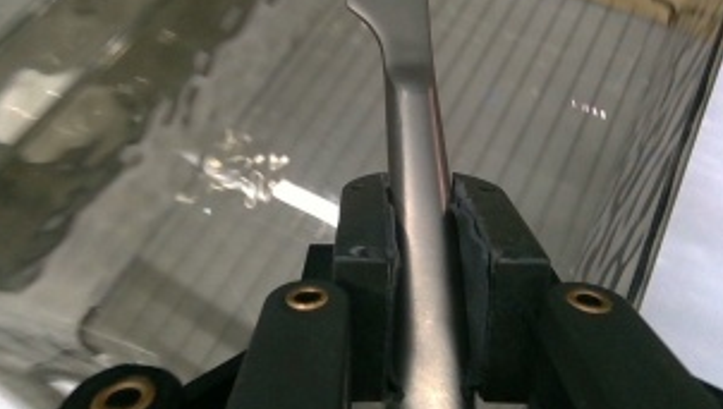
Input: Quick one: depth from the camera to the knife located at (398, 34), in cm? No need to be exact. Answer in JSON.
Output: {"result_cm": 14}
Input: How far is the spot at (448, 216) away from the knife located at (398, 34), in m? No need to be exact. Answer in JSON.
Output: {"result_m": 0.06}
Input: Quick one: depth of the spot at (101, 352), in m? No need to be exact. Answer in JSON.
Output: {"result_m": 0.19}
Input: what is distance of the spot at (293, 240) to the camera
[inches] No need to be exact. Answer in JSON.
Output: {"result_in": 8}
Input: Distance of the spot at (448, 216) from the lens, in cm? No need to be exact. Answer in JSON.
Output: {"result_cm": 11}
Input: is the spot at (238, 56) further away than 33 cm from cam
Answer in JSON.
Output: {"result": false}
